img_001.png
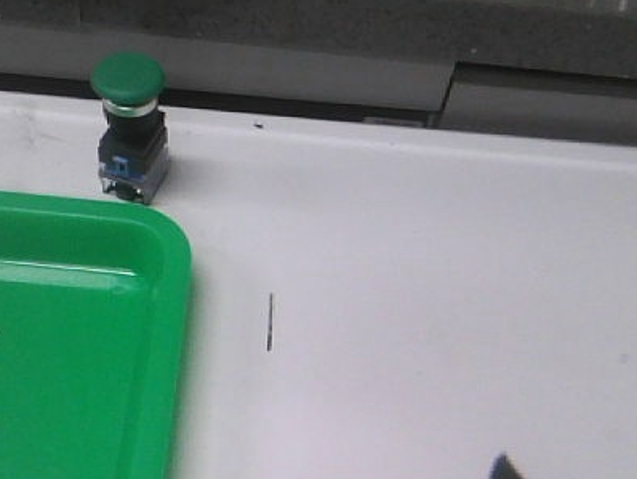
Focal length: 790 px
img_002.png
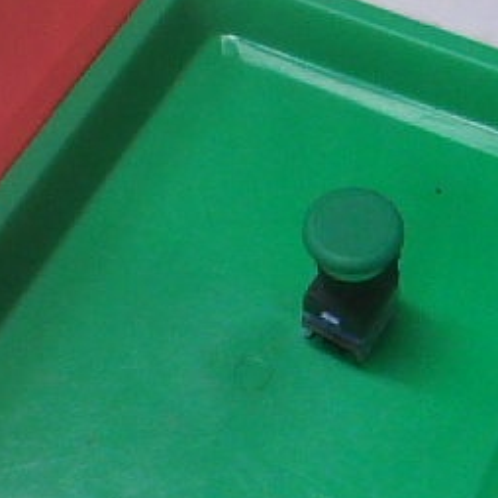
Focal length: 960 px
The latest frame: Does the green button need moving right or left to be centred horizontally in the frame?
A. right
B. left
B. left
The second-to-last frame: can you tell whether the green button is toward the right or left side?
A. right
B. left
B. left
